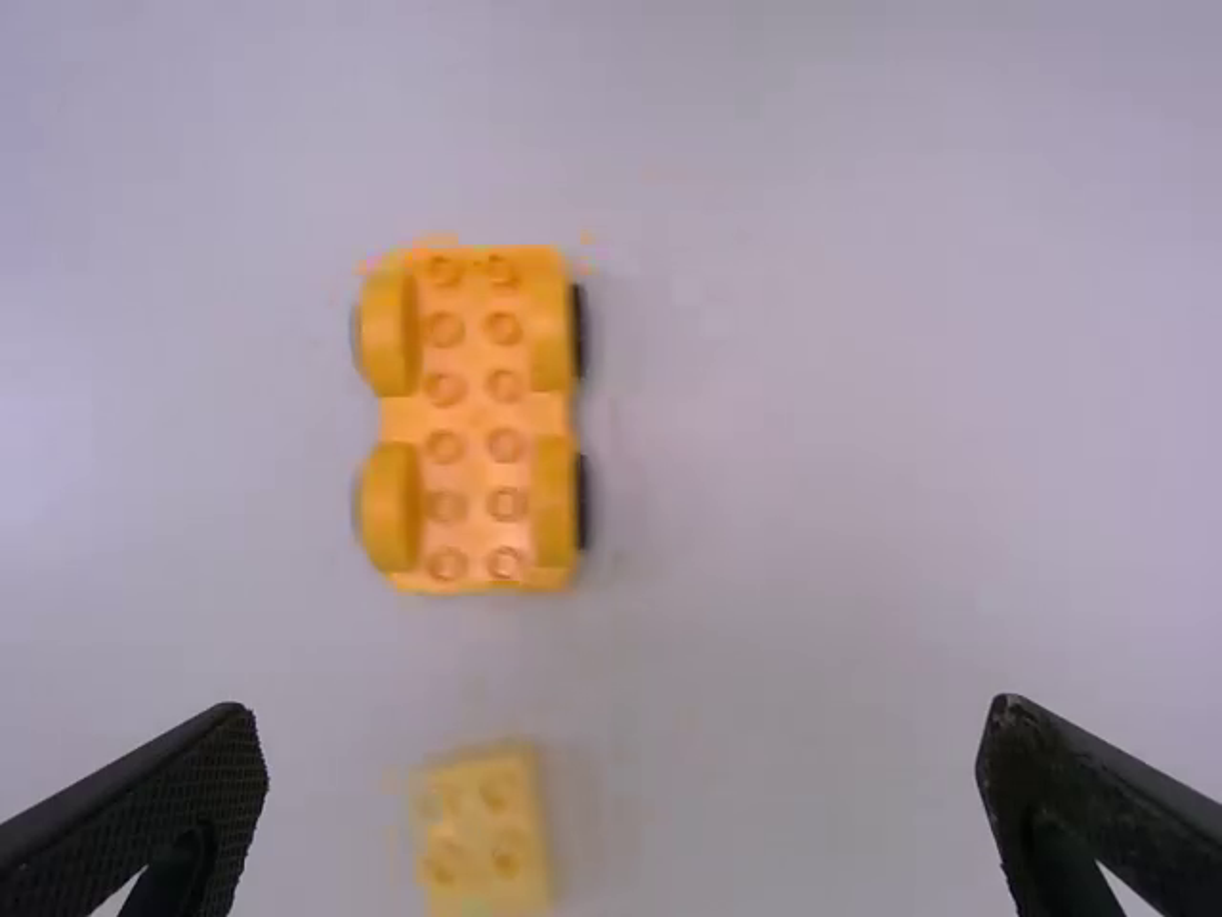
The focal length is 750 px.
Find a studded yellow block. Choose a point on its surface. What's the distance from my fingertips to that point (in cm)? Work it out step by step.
Where the fingertips would meet: pixel (618, 741), depth ≈ 9.5 cm
Studded yellow block: pixel (464, 333), depth ≈ 19.9 cm
Forward = object depth - fingertip depth = 19.9 - 9.5 = 10.4 cm
Right of the fingertips ≈ -4.0 cm
Down from the fingertips ≈ -7.0 cm
Distance = √(forward² + right² + down²) = √(10.4² + (-4.0)² + (-7.0)²) = 13.2 cm
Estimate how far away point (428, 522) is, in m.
0.197
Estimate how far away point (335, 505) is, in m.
0.220
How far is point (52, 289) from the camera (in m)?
0.223
